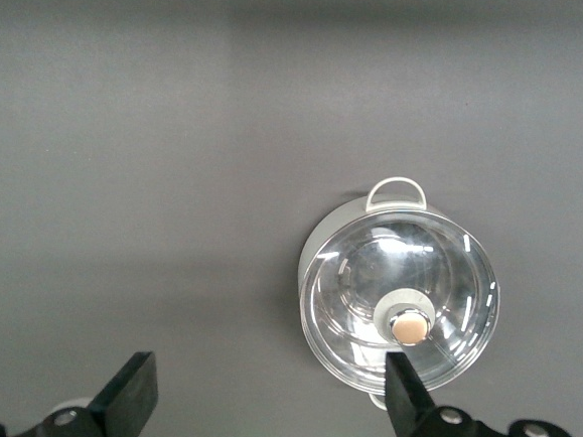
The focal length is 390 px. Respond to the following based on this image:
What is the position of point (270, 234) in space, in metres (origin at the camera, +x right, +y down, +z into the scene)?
(-0.032, 0.024, 0.589)

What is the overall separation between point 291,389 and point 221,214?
309mm

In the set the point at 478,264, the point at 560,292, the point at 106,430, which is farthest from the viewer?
the point at 560,292

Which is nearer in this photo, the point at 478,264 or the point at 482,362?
the point at 478,264

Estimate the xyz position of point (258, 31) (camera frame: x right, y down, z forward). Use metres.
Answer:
(-0.046, -0.257, 0.541)

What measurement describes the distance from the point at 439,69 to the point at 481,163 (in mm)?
146

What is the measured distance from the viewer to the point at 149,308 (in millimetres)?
615

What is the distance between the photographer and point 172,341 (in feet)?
2.045

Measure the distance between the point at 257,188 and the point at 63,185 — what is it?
0.294 m

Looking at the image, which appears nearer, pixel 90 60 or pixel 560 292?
pixel 90 60

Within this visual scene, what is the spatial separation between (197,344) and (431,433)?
0.579 metres

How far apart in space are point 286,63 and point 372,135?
0.156m

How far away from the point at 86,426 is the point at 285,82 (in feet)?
1.689

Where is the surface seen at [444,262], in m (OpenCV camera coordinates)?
(0.203, 0.058, 0.516)

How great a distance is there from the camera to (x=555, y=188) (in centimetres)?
56.6

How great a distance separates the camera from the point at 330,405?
2.089 ft

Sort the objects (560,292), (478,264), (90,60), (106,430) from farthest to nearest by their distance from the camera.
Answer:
(560,292) → (90,60) → (478,264) → (106,430)

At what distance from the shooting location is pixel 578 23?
52.8 centimetres

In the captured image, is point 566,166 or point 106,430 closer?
point 106,430

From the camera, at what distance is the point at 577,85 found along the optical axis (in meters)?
0.541

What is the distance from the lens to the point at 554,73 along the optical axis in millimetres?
539

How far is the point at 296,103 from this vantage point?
1.821ft

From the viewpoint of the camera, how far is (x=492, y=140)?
1.828ft
